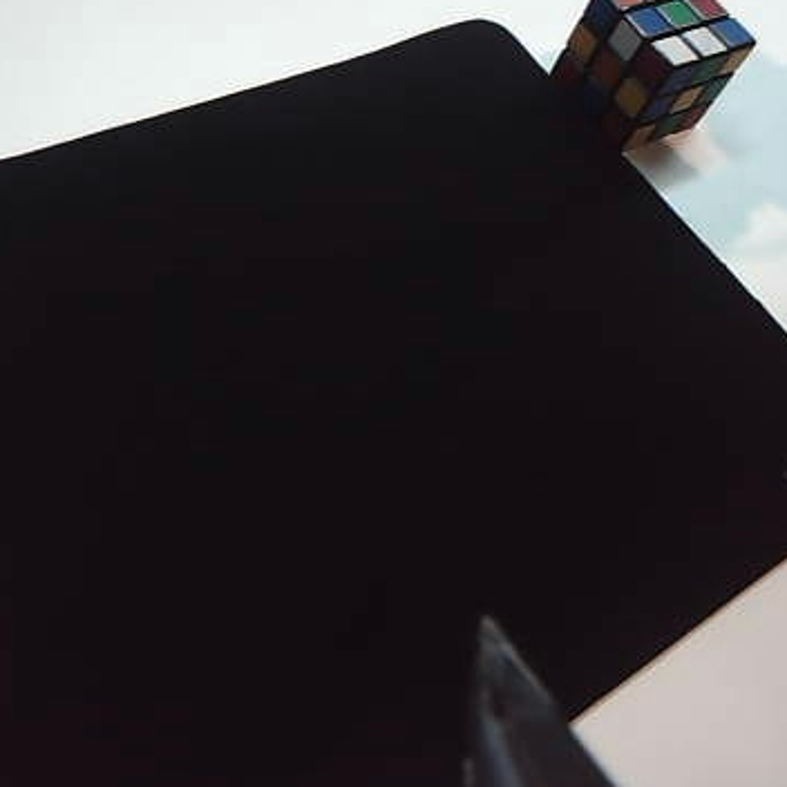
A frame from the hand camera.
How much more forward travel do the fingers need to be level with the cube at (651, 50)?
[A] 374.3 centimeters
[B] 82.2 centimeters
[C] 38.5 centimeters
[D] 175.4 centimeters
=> [C] 38.5 centimeters
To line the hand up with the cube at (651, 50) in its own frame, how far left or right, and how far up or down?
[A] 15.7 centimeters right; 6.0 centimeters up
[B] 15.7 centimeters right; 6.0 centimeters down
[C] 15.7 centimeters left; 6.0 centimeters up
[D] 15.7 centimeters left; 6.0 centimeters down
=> [B] 15.7 centimeters right; 6.0 centimeters down
